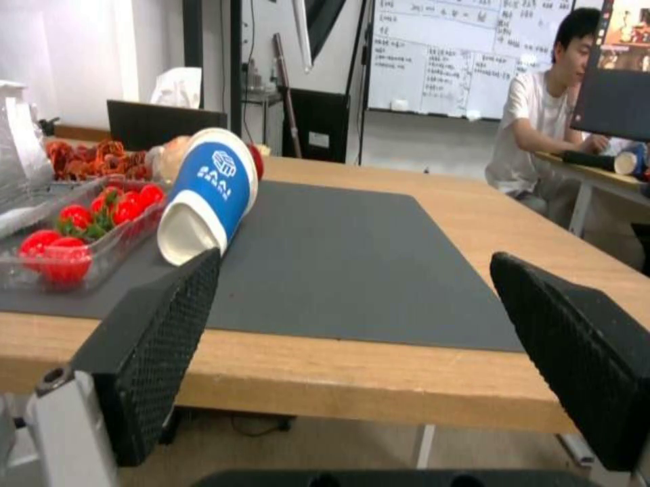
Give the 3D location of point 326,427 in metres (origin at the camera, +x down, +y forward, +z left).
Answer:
(0.490, 1.163, 0.002)

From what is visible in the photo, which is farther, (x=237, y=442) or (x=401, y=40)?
(x=401, y=40)

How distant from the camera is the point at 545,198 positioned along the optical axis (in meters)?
1.714

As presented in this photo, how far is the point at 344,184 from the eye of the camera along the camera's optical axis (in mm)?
622

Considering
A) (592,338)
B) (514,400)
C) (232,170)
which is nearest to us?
(592,338)

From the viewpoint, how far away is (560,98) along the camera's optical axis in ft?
5.284

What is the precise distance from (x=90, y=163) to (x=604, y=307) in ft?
1.865

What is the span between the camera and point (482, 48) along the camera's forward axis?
2407 mm

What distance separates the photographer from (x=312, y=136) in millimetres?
2726

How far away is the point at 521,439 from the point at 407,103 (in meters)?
1.873

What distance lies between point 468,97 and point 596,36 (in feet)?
4.725

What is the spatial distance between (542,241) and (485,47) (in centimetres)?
239.8

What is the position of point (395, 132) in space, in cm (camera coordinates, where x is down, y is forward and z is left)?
(-71.3, 280.9, -57.8)

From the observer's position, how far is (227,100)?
1.455 m

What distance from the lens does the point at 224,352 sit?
0.693ft

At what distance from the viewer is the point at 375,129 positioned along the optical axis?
2.800 metres

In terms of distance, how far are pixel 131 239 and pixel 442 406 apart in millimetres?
280

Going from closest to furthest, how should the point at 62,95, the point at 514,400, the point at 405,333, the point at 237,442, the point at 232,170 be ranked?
the point at 514,400
the point at 405,333
the point at 232,170
the point at 62,95
the point at 237,442

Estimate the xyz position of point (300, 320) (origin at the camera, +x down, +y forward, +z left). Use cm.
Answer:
(4.3, 24.7, 2.0)

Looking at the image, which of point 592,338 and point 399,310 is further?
point 399,310

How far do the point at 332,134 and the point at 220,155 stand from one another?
2.456 m

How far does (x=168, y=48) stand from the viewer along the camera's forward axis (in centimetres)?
89.2

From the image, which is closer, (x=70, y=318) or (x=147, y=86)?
(x=70, y=318)
